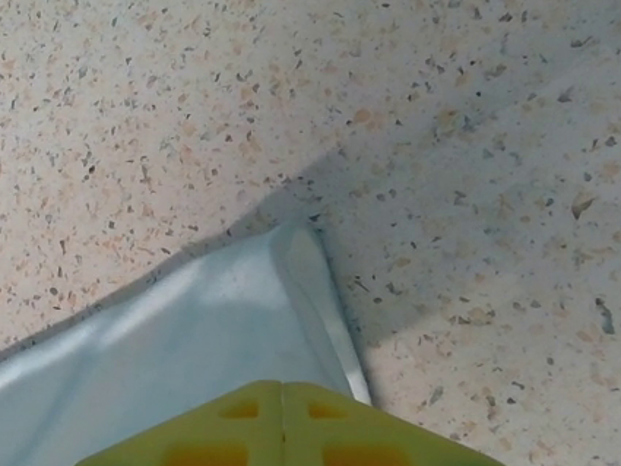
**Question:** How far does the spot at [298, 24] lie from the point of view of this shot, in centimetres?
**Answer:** 15.7 centimeters

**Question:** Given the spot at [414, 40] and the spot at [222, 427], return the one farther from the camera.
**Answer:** the spot at [414, 40]

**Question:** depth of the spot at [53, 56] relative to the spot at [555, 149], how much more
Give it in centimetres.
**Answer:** 5.7 centimeters

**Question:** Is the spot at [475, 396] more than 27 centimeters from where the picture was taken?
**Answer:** no

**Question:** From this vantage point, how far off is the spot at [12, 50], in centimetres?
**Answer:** 19.8 centimeters

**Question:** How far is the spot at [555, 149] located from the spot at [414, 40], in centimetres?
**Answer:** 4.4 centimeters

